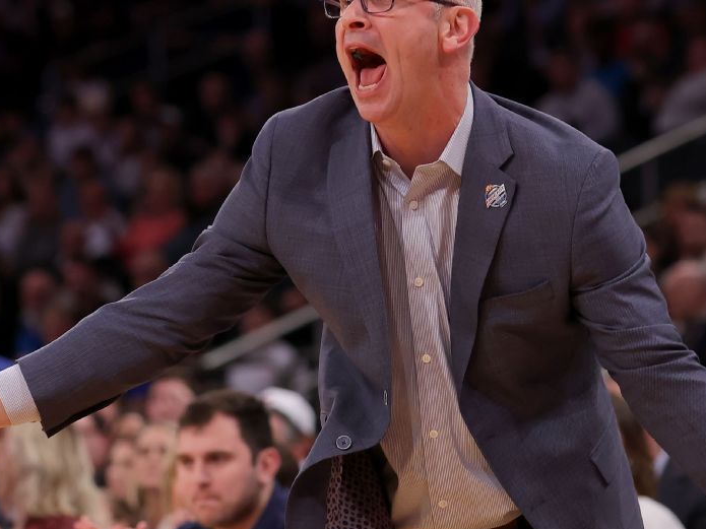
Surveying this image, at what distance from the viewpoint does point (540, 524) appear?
6.21m

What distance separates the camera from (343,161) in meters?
6.58

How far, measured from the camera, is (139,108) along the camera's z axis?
90.2 ft

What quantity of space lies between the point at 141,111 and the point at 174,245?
15.2 ft

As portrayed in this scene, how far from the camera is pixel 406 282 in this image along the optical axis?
647 cm

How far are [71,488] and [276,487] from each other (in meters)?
3.27

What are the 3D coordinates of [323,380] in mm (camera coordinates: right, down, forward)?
(-56, 219, 6608)

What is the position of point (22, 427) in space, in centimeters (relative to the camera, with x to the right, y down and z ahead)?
(-137, 68, 1447)

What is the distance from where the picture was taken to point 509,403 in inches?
250

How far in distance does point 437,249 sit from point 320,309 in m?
0.27

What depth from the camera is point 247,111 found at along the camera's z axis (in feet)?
87.1

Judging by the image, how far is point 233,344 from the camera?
70.3 feet

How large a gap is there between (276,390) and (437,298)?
10627 millimetres

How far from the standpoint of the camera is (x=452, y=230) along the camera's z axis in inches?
254

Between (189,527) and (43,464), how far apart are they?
11.0 feet

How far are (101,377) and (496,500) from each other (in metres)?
0.76

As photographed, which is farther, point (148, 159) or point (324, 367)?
point (148, 159)

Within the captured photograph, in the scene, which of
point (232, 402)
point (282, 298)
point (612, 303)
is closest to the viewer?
point (612, 303)

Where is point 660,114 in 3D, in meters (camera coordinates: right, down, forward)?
(1.99, -0.97, 22.58)

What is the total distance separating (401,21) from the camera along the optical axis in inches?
250

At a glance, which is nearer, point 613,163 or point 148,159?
point 613,163

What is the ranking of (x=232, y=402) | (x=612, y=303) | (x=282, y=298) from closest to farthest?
1. (x=612, y=303)
2. (x=232, y=402)
3. (x=282, y=298)

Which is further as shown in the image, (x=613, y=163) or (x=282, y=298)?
(x=282, y=298)
